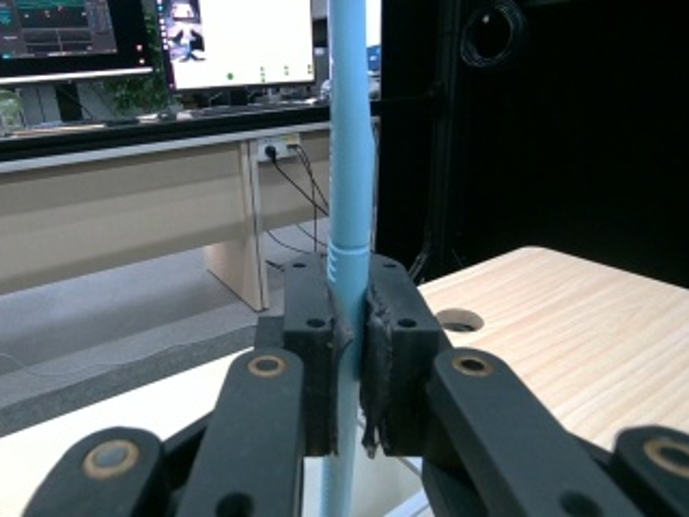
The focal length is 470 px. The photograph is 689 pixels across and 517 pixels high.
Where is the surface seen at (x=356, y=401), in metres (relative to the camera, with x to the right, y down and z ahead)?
(0.002, 0.029, 0.095)

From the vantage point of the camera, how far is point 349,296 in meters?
0.090

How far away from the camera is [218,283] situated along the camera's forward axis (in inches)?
83.26

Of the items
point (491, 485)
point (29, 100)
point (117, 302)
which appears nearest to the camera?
point (491, 485)

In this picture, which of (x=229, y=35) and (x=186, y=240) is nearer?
(x=186, y=240)

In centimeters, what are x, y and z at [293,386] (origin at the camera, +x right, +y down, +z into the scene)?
(-0.7, 1.8, 6.6)

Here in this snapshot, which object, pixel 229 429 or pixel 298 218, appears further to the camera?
pixel 298 218

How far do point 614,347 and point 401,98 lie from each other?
1088 mm

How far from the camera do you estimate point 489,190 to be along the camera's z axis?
4.647ft

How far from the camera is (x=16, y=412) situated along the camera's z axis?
1.308m

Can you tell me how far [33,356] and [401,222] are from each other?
138.2cm

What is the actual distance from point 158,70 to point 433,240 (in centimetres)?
125.2

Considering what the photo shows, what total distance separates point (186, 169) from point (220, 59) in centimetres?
58.2

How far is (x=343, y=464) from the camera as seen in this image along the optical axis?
3.86 inches

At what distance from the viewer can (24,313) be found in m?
1.850

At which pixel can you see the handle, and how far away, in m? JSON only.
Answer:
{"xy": [347, 216], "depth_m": 0.085}

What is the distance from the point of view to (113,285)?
2.087m

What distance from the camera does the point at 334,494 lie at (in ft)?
0.340
